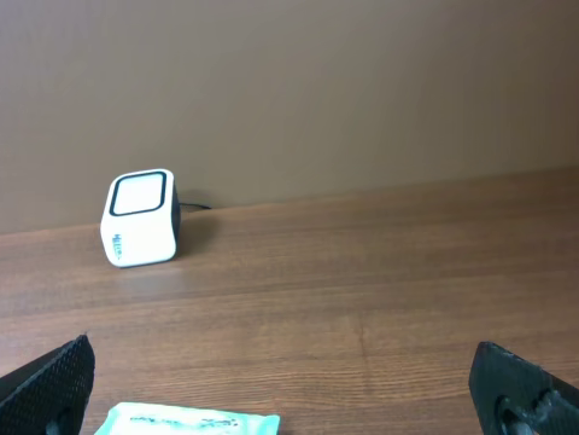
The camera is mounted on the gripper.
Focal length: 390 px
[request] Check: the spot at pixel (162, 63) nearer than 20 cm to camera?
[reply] No.
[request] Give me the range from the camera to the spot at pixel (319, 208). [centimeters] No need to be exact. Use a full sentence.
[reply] Relative to the camera, the spot at pixel (319, 208) sits at a depth of 59 cm.
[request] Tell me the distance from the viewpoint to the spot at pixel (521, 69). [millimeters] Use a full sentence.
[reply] In this image, the depth of the spot at pixel (521, 69) is roughly 561 mm.
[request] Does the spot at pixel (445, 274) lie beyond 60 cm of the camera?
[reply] No.
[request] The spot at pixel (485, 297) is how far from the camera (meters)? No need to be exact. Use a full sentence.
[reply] The z-distance from the camera to the spot at pixel (485, 297) is 0.38 m.
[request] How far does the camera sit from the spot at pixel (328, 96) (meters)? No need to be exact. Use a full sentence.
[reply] From the lens, the spot at pixel (328, 96) is about 0.57 m away.
